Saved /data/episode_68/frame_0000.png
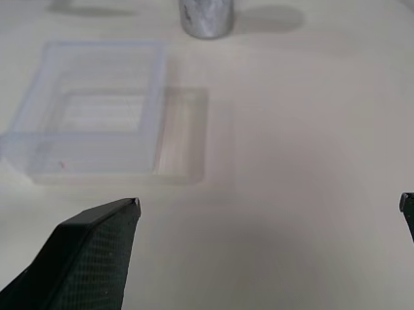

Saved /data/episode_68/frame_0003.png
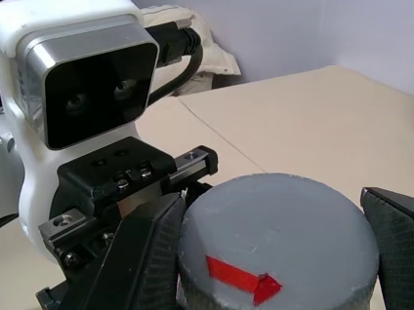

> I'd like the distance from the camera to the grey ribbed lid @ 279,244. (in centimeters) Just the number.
8.7
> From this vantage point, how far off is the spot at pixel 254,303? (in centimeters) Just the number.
7.6
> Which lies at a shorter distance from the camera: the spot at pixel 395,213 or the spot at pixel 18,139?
spot at pixel 395,213
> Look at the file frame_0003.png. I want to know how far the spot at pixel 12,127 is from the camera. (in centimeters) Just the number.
15.8
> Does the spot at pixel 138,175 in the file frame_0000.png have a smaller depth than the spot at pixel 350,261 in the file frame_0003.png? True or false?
False.
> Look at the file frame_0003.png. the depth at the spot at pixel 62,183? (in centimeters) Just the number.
16.1
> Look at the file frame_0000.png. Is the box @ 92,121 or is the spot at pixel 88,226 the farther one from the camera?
box @ 92,121
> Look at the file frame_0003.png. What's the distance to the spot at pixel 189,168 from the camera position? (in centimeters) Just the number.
17.7
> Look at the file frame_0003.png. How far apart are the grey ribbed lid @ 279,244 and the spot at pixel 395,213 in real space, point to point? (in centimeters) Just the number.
2.7
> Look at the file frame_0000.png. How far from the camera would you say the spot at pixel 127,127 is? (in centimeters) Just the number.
33.1
